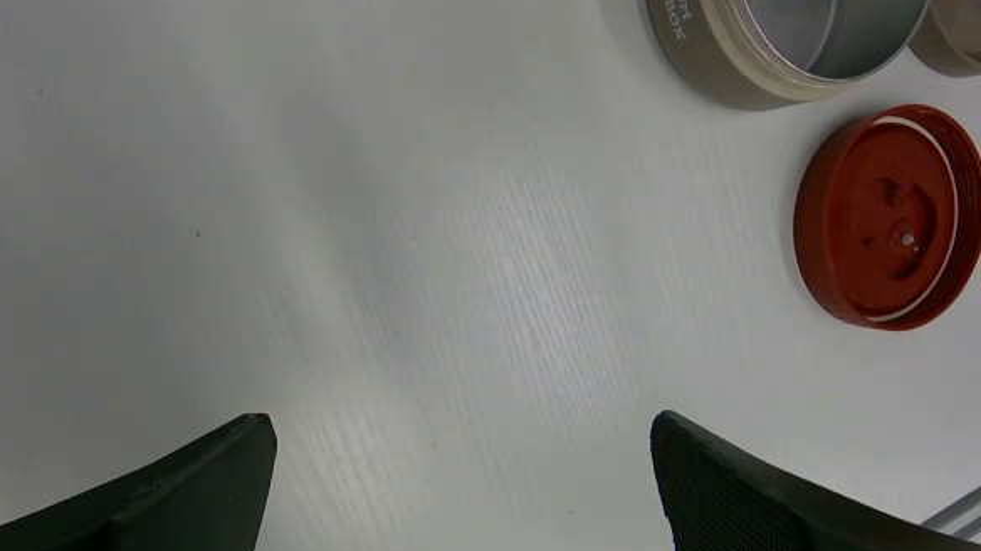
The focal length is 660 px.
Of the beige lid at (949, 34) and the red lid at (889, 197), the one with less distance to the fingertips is the red lid.
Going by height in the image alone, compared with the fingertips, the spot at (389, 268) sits higher.
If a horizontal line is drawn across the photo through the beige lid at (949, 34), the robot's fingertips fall below it.
